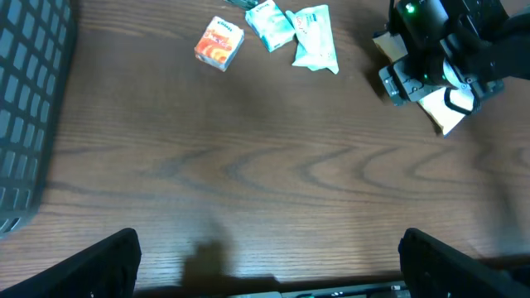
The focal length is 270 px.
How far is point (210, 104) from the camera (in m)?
0.422
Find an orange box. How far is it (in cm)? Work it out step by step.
Pixel: (224, 36)
Edge pixels: (208, 63), (231, 23)
Apparent size = √((231 - 208)² + (63 - 23)²) = 46 px
Real size ≈ 7.6 cm
Depth = focal length · real size / apparent size = 270 · 7.6 / 46 = 44.6 cm
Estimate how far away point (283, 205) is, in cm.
41.1
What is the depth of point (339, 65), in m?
0.480
